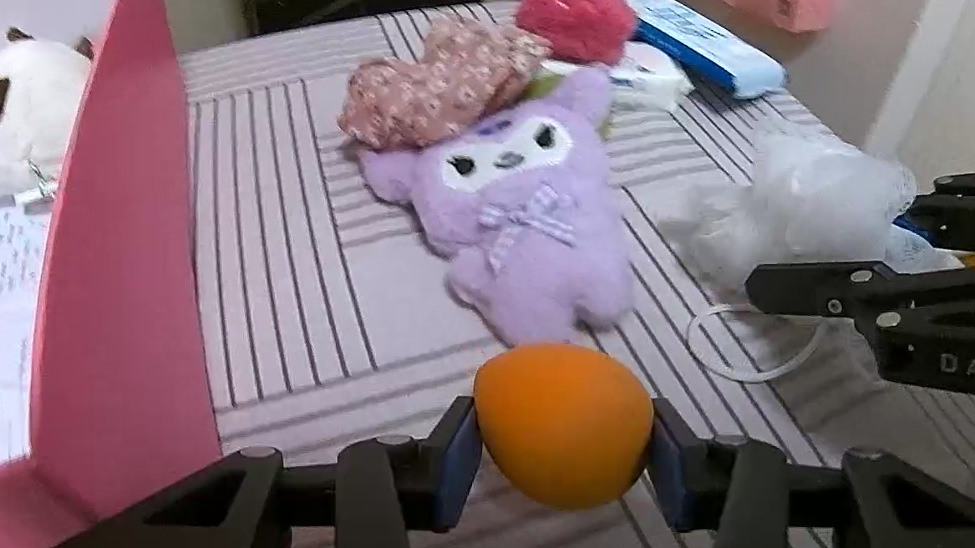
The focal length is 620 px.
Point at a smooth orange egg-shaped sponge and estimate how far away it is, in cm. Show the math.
Pixel: (566, 420)
Endpoints: (563, 345), (563, 509)
Size in the image = 509 − 345 = 164 px
Real size ≈ 3.7 cm
Depth = focal length × real size ÷ size in the image = 620 × 3.7 ÷ 164 = 14.0 cm
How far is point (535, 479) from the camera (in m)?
0.128
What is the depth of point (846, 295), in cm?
17.1
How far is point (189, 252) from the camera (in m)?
0.207
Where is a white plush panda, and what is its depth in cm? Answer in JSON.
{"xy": [32, 84], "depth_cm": 18.7}
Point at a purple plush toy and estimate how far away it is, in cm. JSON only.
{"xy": [515, 197], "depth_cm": 20.9}
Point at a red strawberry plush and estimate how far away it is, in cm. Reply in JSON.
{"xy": [584, 20], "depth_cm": 28.0}
